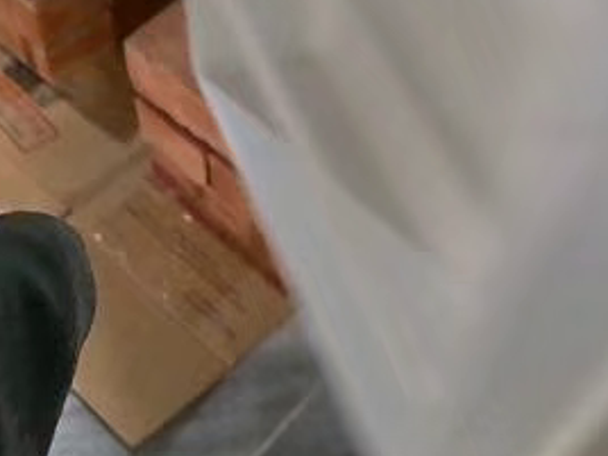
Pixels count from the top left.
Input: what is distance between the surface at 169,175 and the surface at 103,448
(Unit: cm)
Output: 26.6 cm.
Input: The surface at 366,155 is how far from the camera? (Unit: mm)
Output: 508 mm.
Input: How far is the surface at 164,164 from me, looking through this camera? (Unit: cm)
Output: 89.8 cm.
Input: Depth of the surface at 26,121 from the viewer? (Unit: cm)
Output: 97.7 cm.
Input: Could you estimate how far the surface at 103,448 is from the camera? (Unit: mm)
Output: 797 mm.
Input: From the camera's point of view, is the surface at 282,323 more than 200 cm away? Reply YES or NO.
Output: NO.
